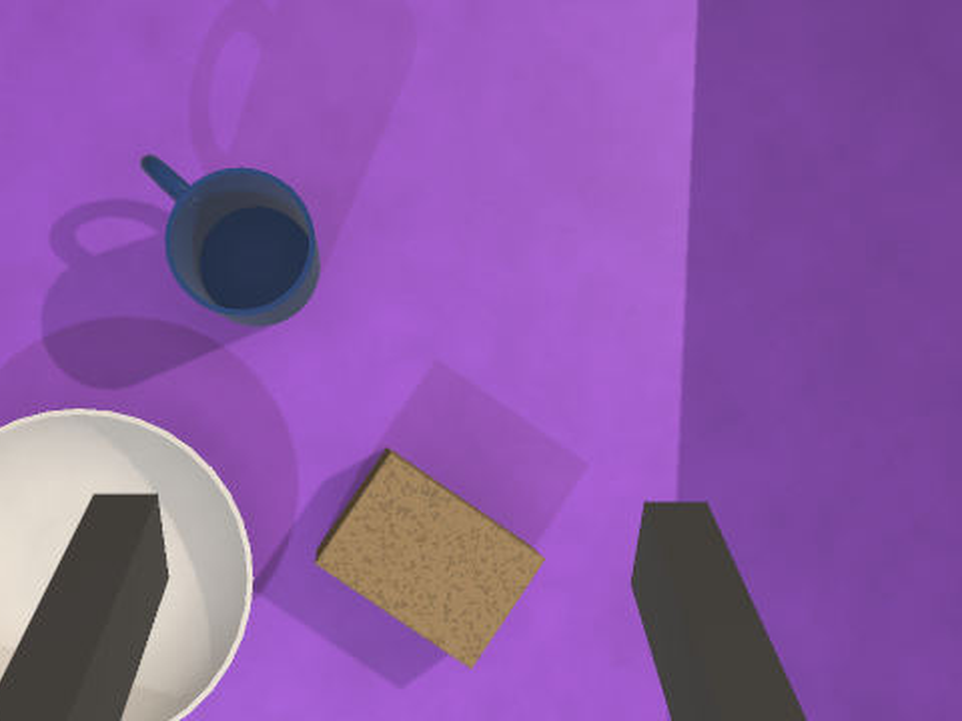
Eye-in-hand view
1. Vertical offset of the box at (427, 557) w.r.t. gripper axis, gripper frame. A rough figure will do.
down 22 cm
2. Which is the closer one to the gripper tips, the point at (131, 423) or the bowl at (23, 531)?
the point at (131, 423)
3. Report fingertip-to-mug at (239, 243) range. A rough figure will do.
approximately 40 cm
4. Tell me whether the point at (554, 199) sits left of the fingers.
nope
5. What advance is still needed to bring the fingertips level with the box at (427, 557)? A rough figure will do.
approximately 26 cm
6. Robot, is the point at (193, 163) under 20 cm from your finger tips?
nope
